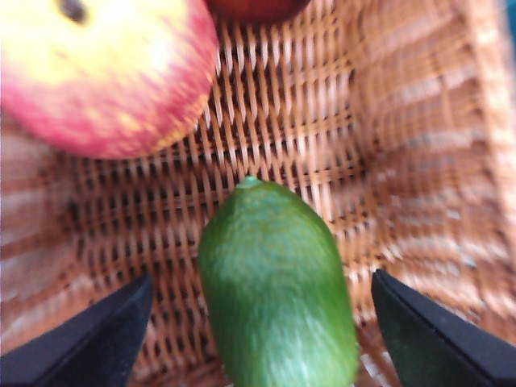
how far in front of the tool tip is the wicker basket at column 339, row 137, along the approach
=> 6.2 cm
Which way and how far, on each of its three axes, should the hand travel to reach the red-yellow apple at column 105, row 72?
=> 4.3 cm to the left, 6.7 cm up and 0.4 cm back
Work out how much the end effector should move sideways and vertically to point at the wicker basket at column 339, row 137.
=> 3.3 cm to the right and 3.6 cm up
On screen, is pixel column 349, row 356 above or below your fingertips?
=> below
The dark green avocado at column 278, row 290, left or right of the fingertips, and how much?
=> 0.4 cm to the right
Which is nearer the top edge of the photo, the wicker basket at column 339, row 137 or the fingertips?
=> the wicker basket at column 339, row 137
